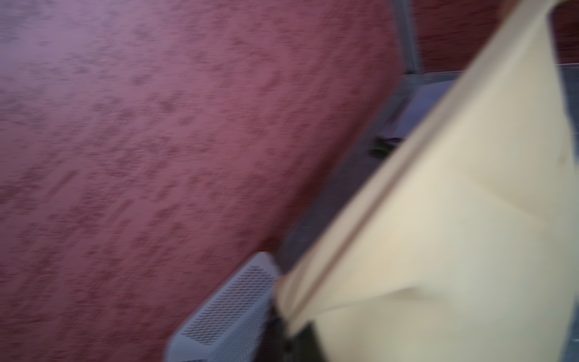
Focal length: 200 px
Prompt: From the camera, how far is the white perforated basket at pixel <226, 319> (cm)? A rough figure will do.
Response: 53 centimeters

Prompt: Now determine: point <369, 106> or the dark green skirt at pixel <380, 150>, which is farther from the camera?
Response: point <369, 106>

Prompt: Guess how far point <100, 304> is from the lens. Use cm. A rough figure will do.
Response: 41 centimeters

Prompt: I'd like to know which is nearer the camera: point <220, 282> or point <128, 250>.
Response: point <128, 250>

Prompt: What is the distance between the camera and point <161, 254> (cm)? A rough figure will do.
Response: 45 centimeters

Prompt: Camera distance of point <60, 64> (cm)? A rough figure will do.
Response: 28 centimeters

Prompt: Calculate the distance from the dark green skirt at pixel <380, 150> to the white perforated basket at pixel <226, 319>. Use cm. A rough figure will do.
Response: 59 centimeters

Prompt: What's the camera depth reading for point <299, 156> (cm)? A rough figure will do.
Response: 58 centimeters

